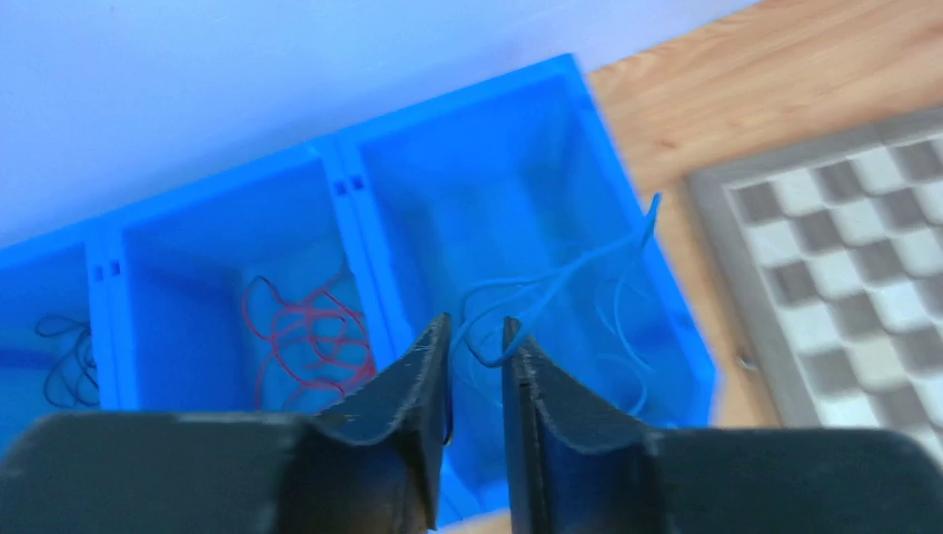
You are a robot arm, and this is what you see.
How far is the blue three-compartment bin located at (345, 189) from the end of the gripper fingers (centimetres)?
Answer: It's 16.6 cm.
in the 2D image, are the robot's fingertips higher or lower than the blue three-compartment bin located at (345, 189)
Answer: The robot's fingertips are lower in the 2D image.
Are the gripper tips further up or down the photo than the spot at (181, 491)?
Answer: In the photo, the gripper tips appear further up.
